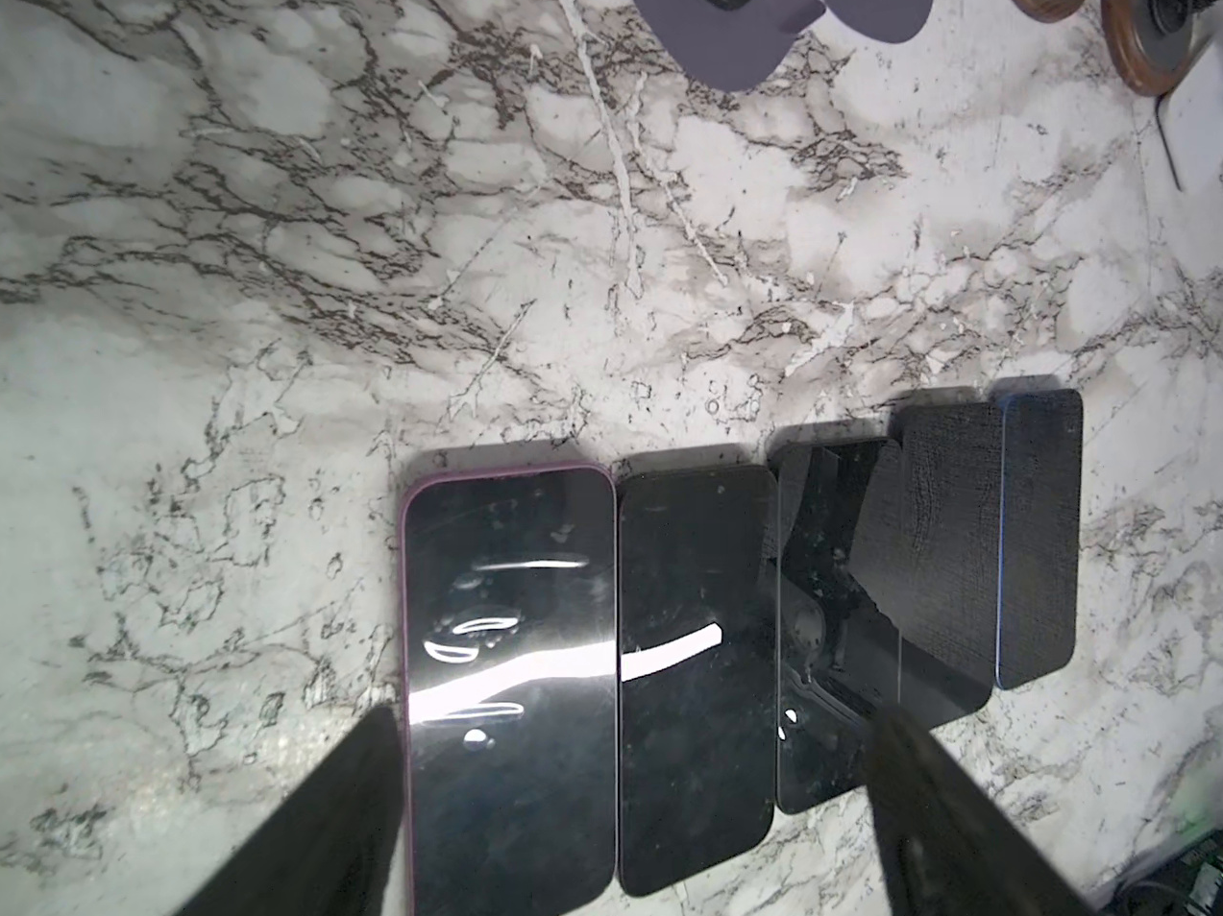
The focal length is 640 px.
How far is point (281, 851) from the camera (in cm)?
6.6
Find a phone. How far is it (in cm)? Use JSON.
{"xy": [505, 540], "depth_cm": 20.5}
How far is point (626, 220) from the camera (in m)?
0.235
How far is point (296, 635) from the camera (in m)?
0.188
